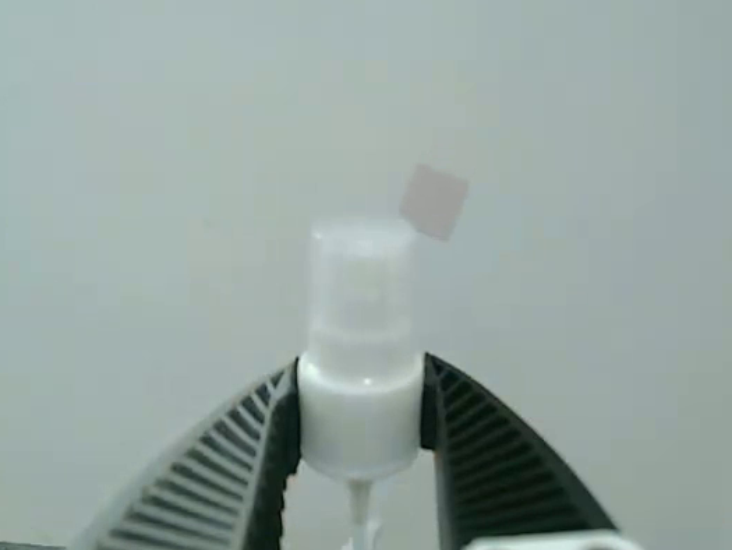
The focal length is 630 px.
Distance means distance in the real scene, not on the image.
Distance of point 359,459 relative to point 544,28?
That's roughly 50.0 cm.

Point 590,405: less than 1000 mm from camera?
Yes

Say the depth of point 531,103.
The depth is 54.5 cm.

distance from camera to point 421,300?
About 57.1 cm.

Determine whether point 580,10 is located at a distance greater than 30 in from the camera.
No

